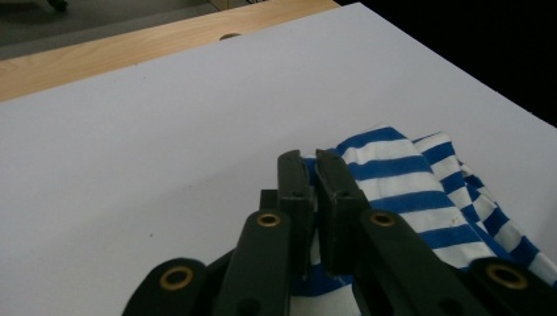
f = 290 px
1. Tell me the distance from the viewpoint to the surface at (223, 107). Use mm.
304 mm
2. Tell me the distance from the viewpoint to the surface at (543, 228). Use mm.
275 mm
3. Tell me the distance from the viewpoint to the surface at (444, 86). Use mm.
393 mm
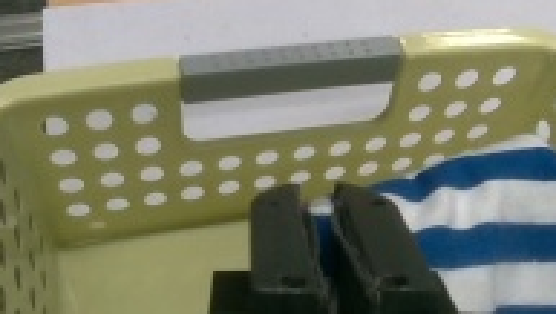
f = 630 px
4. Tell me the distance from the viewpoint to the surface at (269, 306). Use mm.
79 mm
5. Tell me the distance from the viewpoint to the surface at (436, 82). Use mm.
239 mm
6. Tell me the distance from the viewpoint to the surface at (531, 203). Use mm.
127 mm
